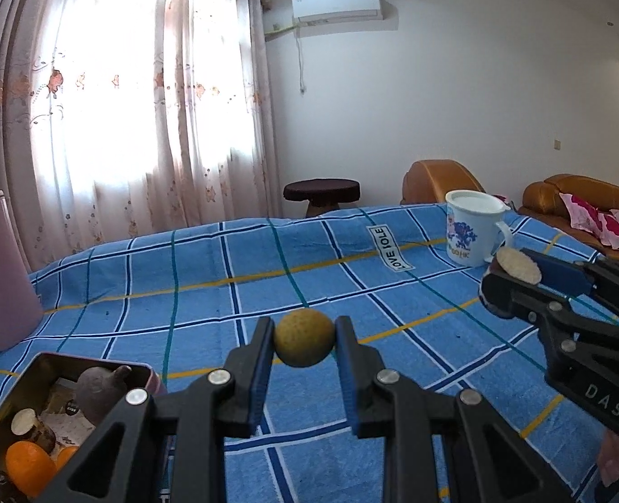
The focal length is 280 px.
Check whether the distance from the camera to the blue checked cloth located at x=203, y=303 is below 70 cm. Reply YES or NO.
YES
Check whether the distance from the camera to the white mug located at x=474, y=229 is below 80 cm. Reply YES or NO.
YES
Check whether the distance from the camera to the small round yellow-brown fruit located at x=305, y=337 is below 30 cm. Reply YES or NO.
YES
